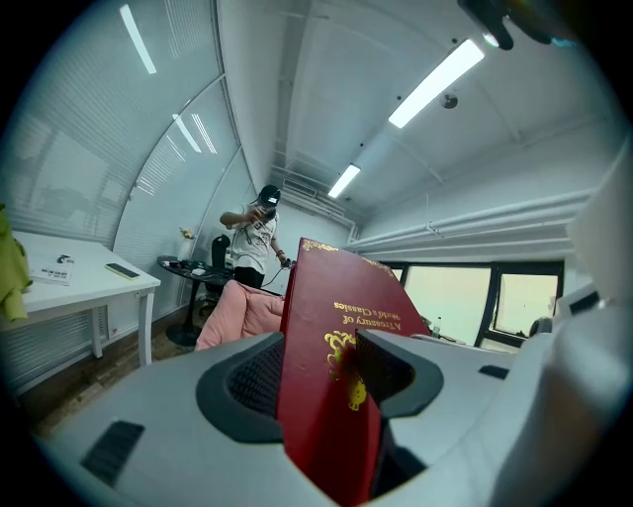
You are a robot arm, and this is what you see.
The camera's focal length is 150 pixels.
| estimated depth of the spot at pixel column 305, row 262 | 0.16 m |
| distant one of the spot at pixel column 409, row 289, the spot at pixel column 446, row 256 | The spot at pixel column 409, row 289 |
| the spot at pixel column 207, row 194 distance from lens | 1.49 m |
| point-to-point distance the spot at pixel column 207, row 194–the spot at pixel column 182, row 212 | 0.44 m |
| farther object (the spot at pixel column 291, row 161 | the spot at pixel column 182, row 212) | The spot at pixel column 291, row 161 |
